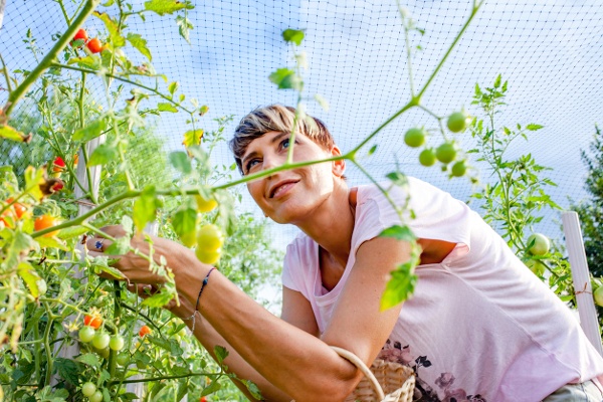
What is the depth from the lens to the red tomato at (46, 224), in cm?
55.2
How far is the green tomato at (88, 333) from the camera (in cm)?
85.9
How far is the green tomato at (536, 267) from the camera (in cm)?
174.2
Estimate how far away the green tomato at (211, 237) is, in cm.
51.5
